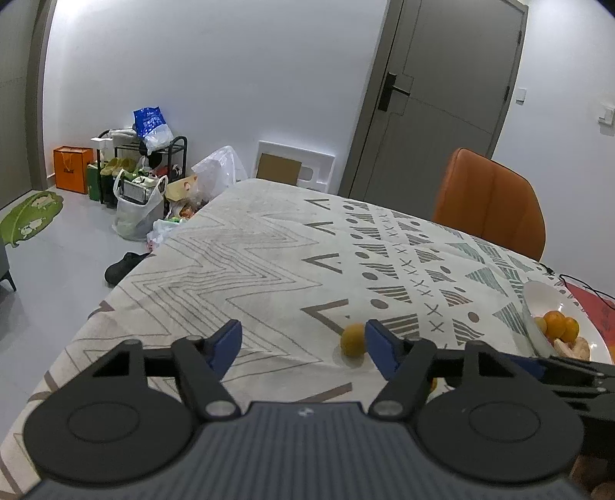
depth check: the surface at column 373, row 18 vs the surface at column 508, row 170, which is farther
The surface at column 373, row 18
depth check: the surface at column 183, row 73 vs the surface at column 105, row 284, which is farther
The surface at column 183, row 73
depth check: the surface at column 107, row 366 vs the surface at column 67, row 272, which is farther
The surface at column 67, row 272
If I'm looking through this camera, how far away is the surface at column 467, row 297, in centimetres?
30.4 centimetres
